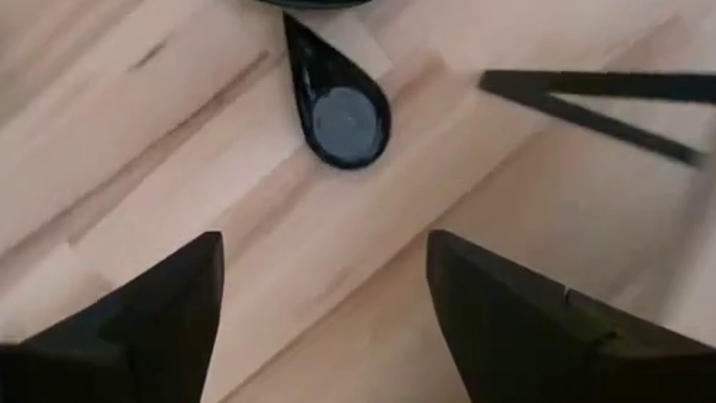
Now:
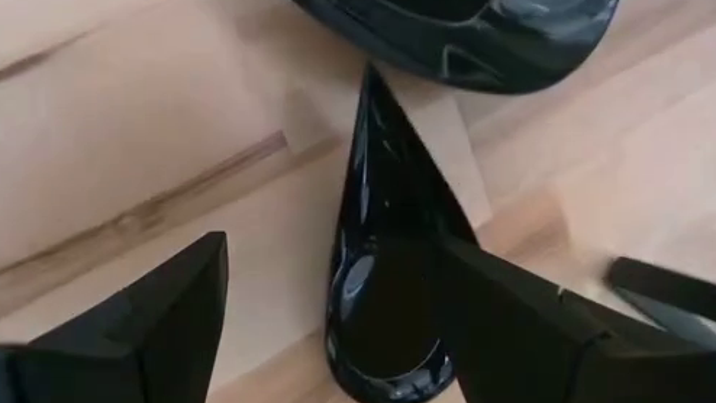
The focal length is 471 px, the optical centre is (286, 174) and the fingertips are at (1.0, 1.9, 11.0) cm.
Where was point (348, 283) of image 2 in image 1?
[315, 112]
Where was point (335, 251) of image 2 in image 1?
[298, 103]
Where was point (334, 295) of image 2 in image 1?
[305, 123]
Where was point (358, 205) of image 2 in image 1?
[303, 78]
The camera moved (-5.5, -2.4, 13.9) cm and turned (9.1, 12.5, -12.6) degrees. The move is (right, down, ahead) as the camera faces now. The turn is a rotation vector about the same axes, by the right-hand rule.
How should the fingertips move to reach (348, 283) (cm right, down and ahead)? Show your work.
Match in image 1: (315, 112)
Lens distortion: small
Without the rotation = (315, 112) rotated by (-9.1, -12.5, 12.6) degrees = (217, 183)
Disparity in x = 217 − 348 = -131 px
Pixels from centre = 217 − 286 = -69 px
Depth = (focal length × move right − pixels from centre × move ahead) / disparity = (471 × (-5.5) − (-69) × 13.9) / (-131) = (-2590.5 − (-959.1)) / (-131) = -1631.4 / (-131) = 12.5 cm
Right of the camera = (x − centre x) × depth / focal length = (348 − 286) × 12.5 / 471 = 1.6 cm
Down from the camera = (y − centre y) × depth / focal length = (283 − 174) × 12.5 / 471 = 2.9 cm
From the fingertips = (right, down, depth) − fingertips = (1.6, 2.9, 12.5) − (1.0, 1.9, 11.0) = (0.6, 1.0, 1.5) cm
Between the fingers? maybe
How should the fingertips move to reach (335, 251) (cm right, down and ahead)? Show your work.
Match in image 1: (298, 103)
Lens distortion: small
Without the rotation = (298, 103) rotated by (-9.1, -12.5, 12.6) degrees = (202, 170)
Disparity in x = 202 − 335 = -133 px
Pixels from centre = 202 − 286 = -84 px
Depth = (focal length × move right − pixels from centre × move ahead) / disparity = (471 × (-5.5) − (-84) × 13.9) / (-133) = (-2590.5 − (-1167.6)) / (-133) = -1422.9 / (-133) = 10.7 cm
Right of the camera = (x − centre x) × depth / focal length = (335 − 286) × 10.7 / 471 = 1.1 cm
Down from the camera = (y − centre y) × depth / focal length = (251 − 174) × 10.7 / 471 = 1.7 cm
From the fingertips = (right, down, depth) − fingertips = (1.1, 1.7, 10.7) − (1.0, 1.9, 11.0) = (0.1, -0.2, -0.3) cm
Between the fingers? yes
